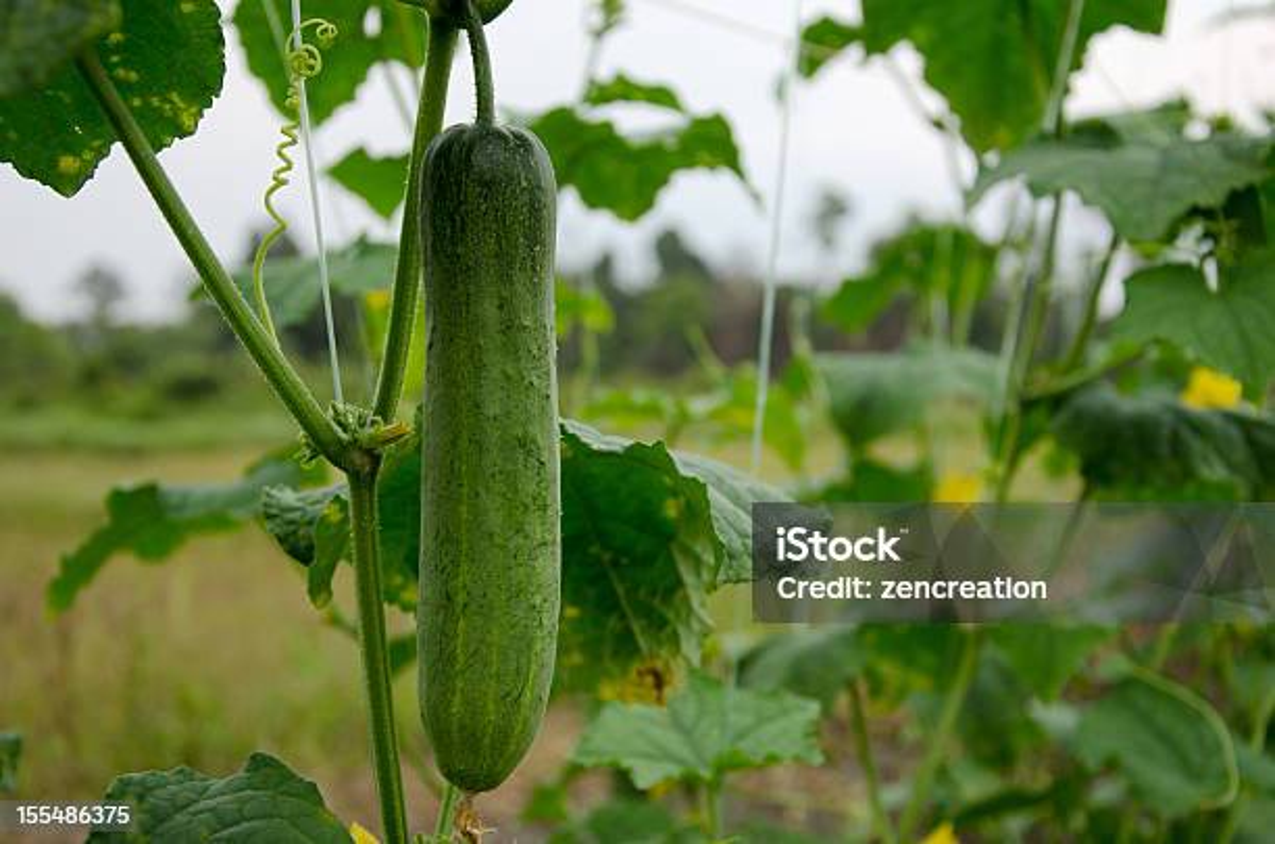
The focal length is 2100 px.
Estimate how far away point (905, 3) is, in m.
1.059
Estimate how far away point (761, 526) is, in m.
0.704
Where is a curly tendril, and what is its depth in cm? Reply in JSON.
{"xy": [290, 140], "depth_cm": 71.1}
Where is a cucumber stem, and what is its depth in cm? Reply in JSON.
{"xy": [213, 269], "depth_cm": 59.5}
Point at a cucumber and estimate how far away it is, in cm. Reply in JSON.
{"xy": [486, 453], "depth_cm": 59.2}
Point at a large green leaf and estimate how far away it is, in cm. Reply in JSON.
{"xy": [607, 547], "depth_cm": 74.6}
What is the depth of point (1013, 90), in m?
1.119
